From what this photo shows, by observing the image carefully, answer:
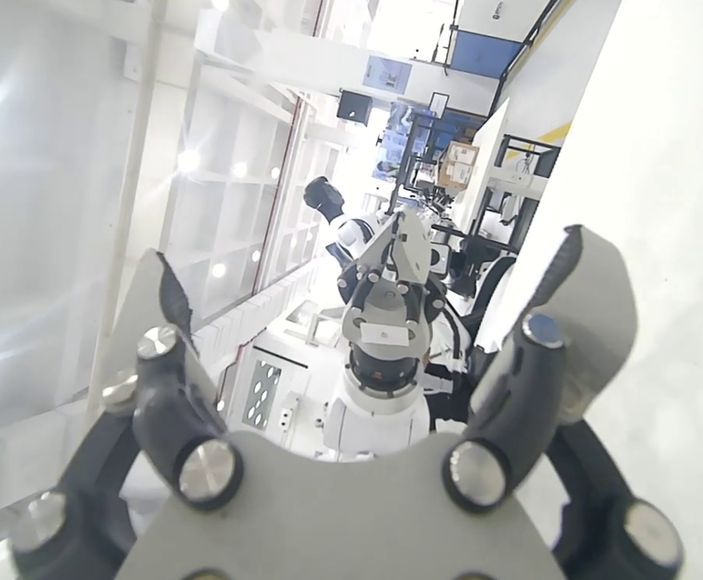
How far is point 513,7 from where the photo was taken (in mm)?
2884

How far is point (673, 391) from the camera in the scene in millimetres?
241

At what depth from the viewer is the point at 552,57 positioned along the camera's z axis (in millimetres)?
2530

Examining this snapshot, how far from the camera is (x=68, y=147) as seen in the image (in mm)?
3686

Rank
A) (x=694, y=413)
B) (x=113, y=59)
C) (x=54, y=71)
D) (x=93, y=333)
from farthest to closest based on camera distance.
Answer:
(x=93, y=333), (x=113, y=59), (x=54, y=71), (x=694, y=413)

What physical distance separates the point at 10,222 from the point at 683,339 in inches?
194.87

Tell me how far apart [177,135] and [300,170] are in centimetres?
266.4

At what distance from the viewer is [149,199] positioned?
14.592 feet

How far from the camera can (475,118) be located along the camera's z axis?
157.72 inches

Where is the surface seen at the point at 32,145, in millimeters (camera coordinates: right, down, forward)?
(-3237, -1495, 3360)

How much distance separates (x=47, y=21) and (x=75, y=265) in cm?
267.0

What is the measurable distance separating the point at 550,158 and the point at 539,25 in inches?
89.56

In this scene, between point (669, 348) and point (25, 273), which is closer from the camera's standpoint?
point (669, 348)

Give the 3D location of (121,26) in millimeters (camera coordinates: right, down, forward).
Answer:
(-2717, -3145, 3681)

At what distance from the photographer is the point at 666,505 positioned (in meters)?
0.232

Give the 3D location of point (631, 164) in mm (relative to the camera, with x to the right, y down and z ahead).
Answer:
(287, -130, 335)

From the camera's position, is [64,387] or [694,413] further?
[64,387]

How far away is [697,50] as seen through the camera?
0.270 metres

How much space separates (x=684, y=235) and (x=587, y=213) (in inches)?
6.37

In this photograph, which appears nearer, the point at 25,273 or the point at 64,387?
the point at 25,273

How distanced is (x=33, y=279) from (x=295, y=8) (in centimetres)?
554.1

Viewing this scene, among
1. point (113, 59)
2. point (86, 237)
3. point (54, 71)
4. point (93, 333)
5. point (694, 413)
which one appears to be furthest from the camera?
point (93, 333)

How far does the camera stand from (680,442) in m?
0.230
